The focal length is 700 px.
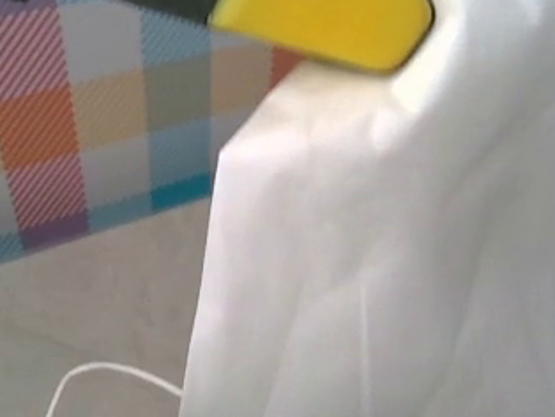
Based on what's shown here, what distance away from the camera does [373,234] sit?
146 millimetres

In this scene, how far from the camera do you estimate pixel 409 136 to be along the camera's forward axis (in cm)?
13.8

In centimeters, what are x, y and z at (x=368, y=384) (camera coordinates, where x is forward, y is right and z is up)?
(15.6, 2.0, -4.0)

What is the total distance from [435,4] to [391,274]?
5.5cm

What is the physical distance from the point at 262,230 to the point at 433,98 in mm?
43

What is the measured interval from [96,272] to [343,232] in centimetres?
64.8

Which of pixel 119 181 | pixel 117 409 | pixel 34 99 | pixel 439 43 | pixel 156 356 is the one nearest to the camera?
pixel 439 43

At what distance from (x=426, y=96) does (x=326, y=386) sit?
66 millimetres

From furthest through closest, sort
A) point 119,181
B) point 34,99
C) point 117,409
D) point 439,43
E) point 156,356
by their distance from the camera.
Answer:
point 119,181
point 34,99
point 156,356
point 117,409
point 439,43

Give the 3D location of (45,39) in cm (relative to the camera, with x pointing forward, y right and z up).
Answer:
(70.5, -23.7, 17.2)

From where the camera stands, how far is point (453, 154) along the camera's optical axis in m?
0.14

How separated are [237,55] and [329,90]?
2.389 feet

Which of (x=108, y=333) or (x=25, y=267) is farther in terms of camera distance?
(x=25, y=267)

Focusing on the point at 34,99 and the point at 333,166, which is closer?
the point at 333,166

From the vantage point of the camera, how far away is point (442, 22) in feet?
0.45

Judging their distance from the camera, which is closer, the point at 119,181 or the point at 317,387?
the point at 317,387

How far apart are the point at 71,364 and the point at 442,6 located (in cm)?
59.5

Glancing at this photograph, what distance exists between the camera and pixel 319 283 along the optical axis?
0.490ft

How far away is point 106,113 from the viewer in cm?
79.9

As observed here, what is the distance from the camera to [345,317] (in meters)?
0.15

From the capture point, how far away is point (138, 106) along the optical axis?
81.6 cm

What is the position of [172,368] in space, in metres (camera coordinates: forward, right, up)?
(0.658, -0.102, -0.155)

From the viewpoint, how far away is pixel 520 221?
157 mm
